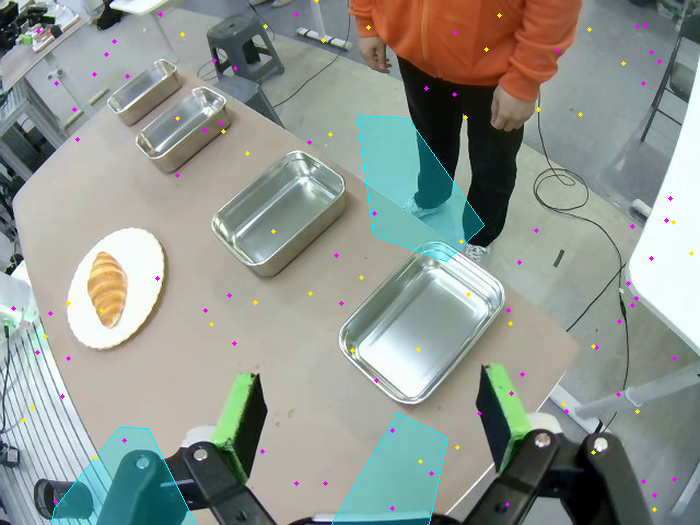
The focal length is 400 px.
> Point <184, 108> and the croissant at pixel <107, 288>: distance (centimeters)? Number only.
41.6
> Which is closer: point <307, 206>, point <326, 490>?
point <326, 490>
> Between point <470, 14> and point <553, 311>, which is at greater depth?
point <553, 311>
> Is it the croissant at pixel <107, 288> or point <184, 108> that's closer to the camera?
croissant at pixel <107, 288>
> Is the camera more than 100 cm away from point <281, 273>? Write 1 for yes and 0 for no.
0
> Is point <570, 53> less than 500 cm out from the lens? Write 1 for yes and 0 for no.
1
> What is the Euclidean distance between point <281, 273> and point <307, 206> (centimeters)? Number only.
11.9
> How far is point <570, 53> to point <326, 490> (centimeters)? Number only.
279.7
